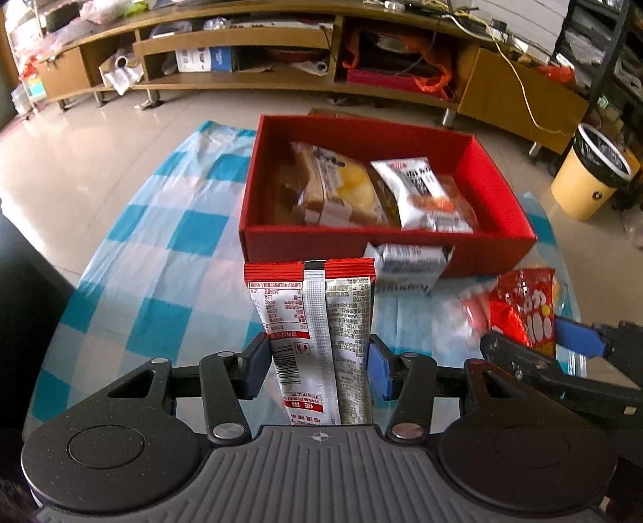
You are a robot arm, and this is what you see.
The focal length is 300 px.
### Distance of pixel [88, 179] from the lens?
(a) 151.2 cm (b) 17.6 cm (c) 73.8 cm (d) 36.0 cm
c

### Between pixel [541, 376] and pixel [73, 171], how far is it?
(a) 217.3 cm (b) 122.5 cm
b

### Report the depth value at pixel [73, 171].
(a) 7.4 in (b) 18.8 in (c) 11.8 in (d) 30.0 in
d

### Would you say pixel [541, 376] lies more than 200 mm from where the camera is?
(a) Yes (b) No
b

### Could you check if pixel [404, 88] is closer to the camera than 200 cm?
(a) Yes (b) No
a

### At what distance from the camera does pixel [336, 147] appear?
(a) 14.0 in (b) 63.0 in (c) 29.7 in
a

